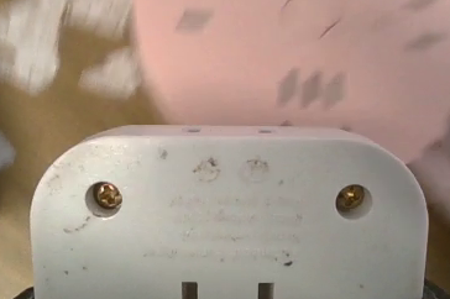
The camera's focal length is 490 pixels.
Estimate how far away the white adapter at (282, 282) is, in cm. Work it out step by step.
Physical size ≈ 6.5 cm
Opposite edges: (35, 280), (422, 284)
Size in the image = √((422 - 35)² + (284 - 280)²) = 387 px
Depth = focal length · physical size / size in the image = 490 · 6.5 / 387 = 8.2 cm
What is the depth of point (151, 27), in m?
0.129
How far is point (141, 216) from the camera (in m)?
0.079
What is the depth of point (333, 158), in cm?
7.9
